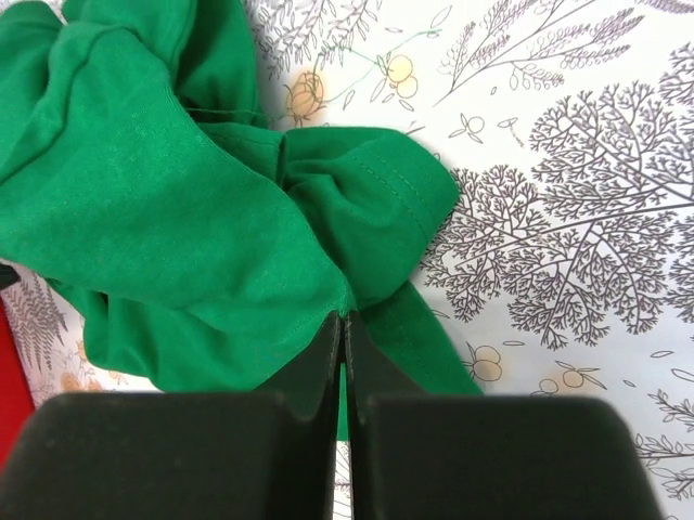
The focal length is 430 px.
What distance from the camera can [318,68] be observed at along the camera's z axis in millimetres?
177

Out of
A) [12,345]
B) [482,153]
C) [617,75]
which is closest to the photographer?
[617,75]

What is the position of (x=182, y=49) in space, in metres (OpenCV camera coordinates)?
(-0.063, -0.083, 0.162)

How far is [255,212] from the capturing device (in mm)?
149

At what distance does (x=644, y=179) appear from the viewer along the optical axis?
0.128 m

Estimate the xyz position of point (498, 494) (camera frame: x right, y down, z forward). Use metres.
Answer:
(0.010, 0.016, 0.029)

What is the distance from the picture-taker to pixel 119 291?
0.524ft

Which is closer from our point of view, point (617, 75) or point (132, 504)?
point (132, 504)

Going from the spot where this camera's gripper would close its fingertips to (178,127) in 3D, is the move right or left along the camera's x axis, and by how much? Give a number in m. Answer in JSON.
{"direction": "left", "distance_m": 0.054}

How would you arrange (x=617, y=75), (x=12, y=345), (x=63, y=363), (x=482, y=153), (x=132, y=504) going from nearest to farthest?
1. (x=132, y=504)
2. (x=617, y=75)
3. (x=482, y=153)
4. (x=63, y=363)
5. (x=12, y=345)

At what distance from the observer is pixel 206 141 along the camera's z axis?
13.7cm

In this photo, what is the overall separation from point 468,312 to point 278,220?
81mm

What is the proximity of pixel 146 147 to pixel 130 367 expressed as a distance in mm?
198

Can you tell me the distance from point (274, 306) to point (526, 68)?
0.395 ft

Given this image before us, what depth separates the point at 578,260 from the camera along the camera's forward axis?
14.2 cm

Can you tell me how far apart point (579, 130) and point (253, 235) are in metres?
0.113

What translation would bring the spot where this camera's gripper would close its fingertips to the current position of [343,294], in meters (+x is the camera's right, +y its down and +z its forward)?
(0.000, -0.009, 0.002)

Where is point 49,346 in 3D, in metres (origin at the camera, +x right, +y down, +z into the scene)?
(-0.262, 0.071, 0.370)

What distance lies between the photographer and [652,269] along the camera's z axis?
0.432 ft

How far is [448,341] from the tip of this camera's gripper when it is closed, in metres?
0.048

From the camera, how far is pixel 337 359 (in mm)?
105

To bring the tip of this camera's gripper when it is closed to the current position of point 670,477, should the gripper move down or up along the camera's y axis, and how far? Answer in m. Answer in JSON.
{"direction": "down", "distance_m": 0.052}

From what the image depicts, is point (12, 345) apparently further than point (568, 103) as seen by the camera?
Yes

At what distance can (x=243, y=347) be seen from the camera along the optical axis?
0.235 m

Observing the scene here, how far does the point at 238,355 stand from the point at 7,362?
31.2cm

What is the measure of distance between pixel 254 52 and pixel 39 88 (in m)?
0.104
